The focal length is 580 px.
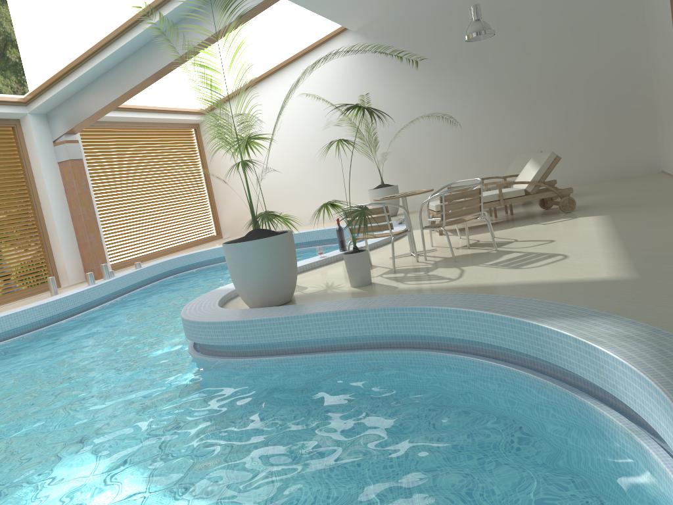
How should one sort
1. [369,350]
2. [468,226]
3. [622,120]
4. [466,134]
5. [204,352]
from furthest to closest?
[466,134]
[622,120]
[468,226]
[204,352]
[369,350]

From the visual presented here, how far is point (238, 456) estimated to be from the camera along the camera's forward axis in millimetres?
3012

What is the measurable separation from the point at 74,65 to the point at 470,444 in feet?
29.6

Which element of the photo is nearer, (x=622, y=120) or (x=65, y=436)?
(x=65, y=436)

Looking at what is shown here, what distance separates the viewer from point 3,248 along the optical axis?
980 centimetres

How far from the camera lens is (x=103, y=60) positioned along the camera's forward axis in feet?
30.4

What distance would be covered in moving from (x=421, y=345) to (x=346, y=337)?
0.60m

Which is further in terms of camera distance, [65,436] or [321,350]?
[321,350]

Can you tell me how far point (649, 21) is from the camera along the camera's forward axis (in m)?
10.7

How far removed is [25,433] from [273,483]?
2.22 m

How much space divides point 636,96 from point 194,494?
11.5 meters

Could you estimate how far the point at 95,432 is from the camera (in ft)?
12.2

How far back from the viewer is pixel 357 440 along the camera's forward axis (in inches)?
116

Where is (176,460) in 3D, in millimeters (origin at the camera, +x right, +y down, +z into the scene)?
(-849, 1104, 3092)

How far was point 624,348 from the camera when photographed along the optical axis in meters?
2.61

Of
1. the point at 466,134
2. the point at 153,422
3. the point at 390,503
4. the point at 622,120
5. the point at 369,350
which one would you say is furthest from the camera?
the point at 466,134

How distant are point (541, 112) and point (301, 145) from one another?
18.0 ft

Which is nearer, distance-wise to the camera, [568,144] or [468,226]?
[468,226]

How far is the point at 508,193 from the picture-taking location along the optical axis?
8.00 m

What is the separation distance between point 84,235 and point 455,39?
330 inches

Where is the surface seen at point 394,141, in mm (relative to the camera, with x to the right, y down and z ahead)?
(1315, -2518, 13174)

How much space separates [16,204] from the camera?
1011 centimetres

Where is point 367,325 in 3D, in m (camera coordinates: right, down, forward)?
(0.23, 0.53, 4.28)
